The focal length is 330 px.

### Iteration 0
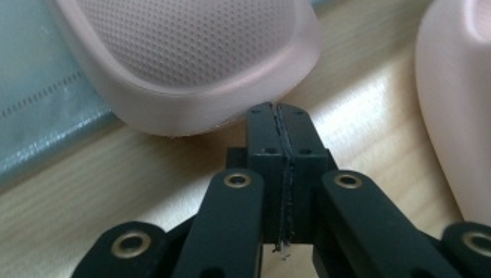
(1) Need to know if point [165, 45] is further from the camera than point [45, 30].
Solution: nope
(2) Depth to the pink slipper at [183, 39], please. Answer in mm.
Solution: 109
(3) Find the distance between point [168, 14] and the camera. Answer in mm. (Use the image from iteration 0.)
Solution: 112

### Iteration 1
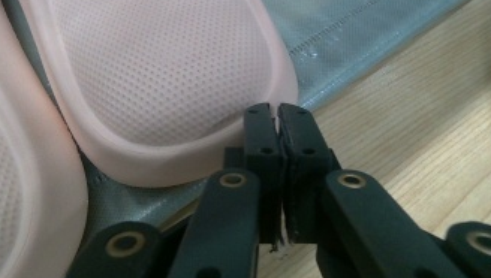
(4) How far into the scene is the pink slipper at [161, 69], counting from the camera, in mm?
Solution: 111
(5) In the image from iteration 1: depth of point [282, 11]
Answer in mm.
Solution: 164
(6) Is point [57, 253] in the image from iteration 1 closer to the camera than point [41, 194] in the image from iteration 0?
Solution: yep
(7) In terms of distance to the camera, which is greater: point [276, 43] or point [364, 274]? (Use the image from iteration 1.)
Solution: point [276, 43]
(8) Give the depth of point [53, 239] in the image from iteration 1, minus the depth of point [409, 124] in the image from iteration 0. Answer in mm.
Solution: -41
